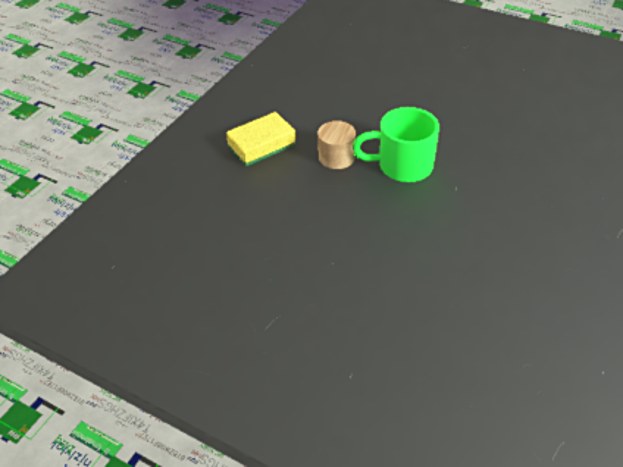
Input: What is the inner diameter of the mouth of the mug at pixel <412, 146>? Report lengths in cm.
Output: 7.5 centimeters
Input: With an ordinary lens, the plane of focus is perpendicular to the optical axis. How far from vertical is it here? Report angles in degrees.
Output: 47 deg
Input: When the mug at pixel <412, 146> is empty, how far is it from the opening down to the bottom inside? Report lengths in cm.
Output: 7.2 centimeters
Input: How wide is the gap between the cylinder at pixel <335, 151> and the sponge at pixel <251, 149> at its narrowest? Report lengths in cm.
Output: 4.3 centimeters
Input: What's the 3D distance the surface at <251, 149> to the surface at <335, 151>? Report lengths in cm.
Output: 12.7 centimeters
